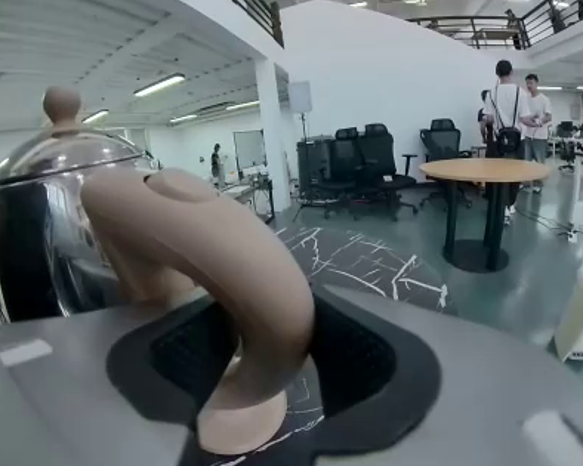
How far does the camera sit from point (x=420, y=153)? The depth is 10.8 feet.
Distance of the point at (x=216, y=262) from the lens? About 0.3 feet.
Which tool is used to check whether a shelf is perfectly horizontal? A spirit level
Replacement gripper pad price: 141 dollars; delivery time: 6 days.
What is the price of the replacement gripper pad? 141 dollars
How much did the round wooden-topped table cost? Can't tell from the photo.
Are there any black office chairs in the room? Yes, there are black office chairs near the white wall.
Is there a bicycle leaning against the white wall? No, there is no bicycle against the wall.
